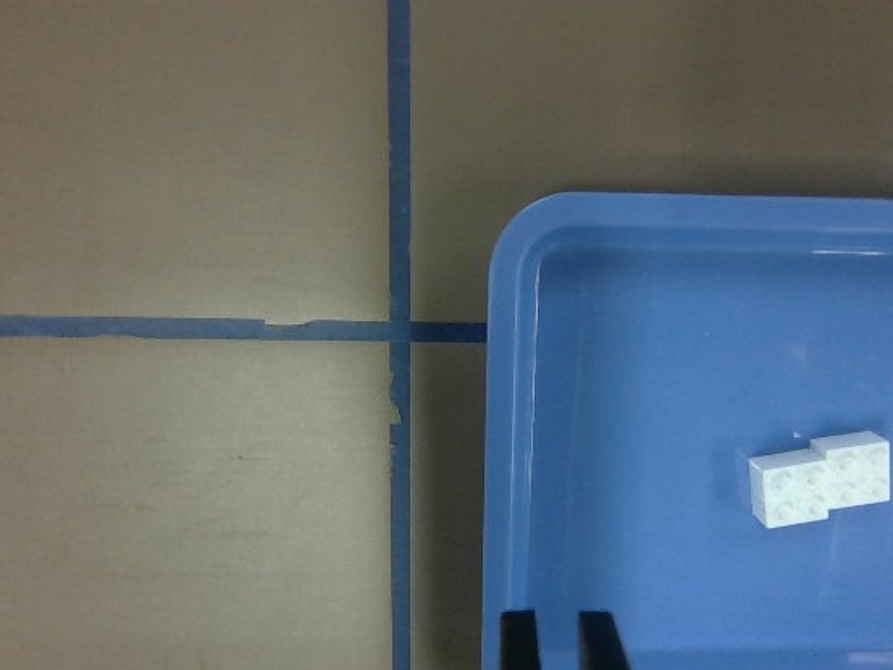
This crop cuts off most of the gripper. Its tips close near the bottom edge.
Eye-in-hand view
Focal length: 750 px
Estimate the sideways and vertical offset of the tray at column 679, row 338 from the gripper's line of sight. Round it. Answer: 8 cm right; 6 cm up
